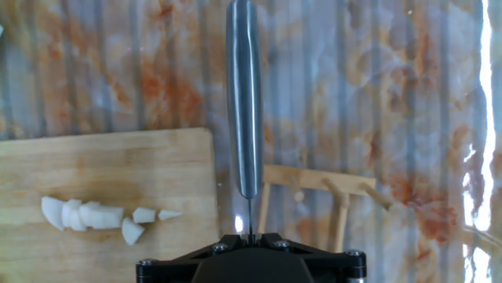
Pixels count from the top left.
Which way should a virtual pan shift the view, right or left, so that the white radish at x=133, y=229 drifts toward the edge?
Right.
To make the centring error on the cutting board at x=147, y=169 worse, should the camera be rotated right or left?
Right.
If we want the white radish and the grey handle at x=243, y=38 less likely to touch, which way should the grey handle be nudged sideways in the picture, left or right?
Right.
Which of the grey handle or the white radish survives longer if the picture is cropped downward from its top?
The white radish.
